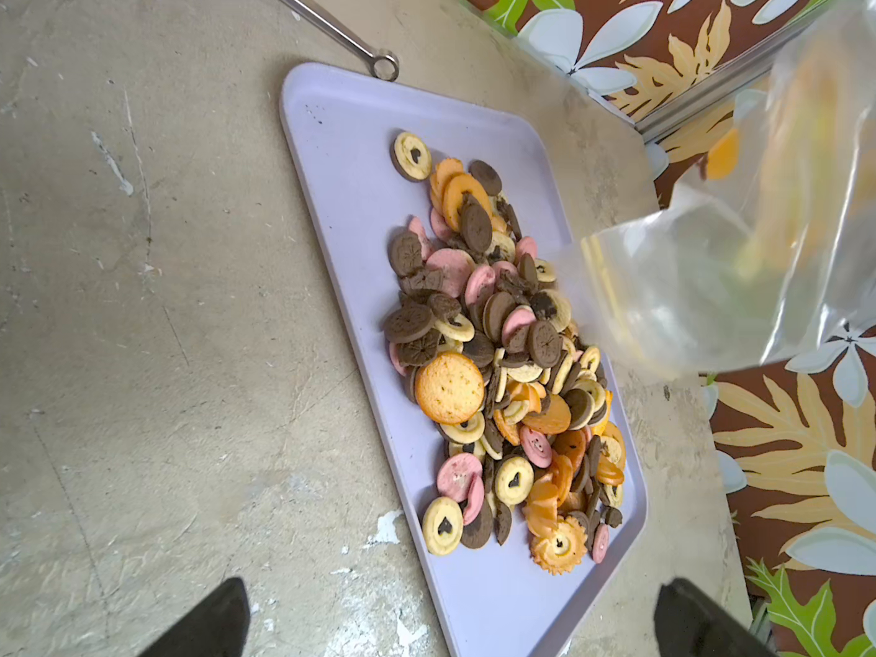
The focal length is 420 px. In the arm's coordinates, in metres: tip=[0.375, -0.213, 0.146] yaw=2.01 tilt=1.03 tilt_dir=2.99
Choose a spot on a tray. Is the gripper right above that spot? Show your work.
Tray: at (511, 611)
Where the gripper would land: (261, 563)
Error right in the image ≈ 0.166 m
Error up in the image ≈ -0.038 m
Image right, in the arm's axes = (cos(yaw), sin(yaw)) = (cos(2.01), sin(2.01)) = (-0.425, 0.905)
Image up, in the arm's axes = (-sin(yaw), cos(yaw)) = (-0.905, -0.425)
Move = error right × image right + error up × image up = 0.166 × (-0.425, 0.905) + (-0.038) × (-0.905, -0.425) = (-0.036, 0.166) m
New position = tip + move = (0.375, -0.213) + (-0.036, 0.166) = (0.339, -0.047) m
Length of the move = √((-0.036)² + 0.166²) = 0.170 m
Lined up (within 0.02 m)? 0.170 ≥ 0.02, so no
